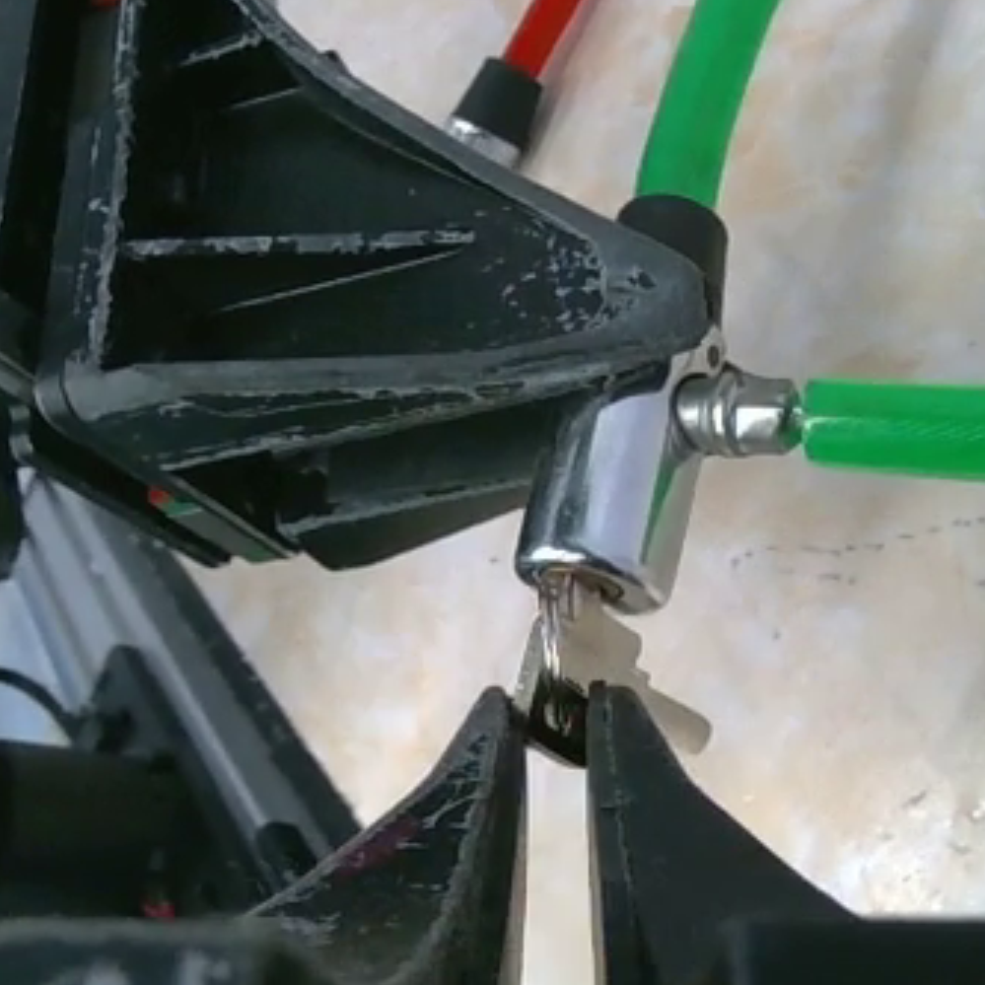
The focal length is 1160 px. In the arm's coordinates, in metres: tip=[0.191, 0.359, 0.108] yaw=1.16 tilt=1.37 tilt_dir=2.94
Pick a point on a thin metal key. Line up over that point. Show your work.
Thin metal key: at (584, 643)
Going straight down, the gripper lands at: (571, 705)
Gap right in the picture: about 0.004 m
Gap up in the picture: about 0.007 m
Picture right, in the arm's axes = (cos(yaw), sin(yaw)) = (cos(1.16), sin(1.16)) = (0.399, 0.917)
Picture up, in the arm's axes = (-sin(yaw), cos(yaw)) = (-0.917, 0.399)
Move = gap right * picture right + gap up * picture up = 0.004 * (0.399, 0.917) + 0.007 * (-0.917, 0.399) = (-0.005, 0.006) m
Goal = tip + move = (0.191, 0.359) + (-0.005, 0.006) = (0.186, 0.365) m
Length of the move = sqrt((-0.005)^2 + 0.006^2) = 0.008 m
Lined up to begin with (within 0.02 m)? 0.008 < 0.02, so yes
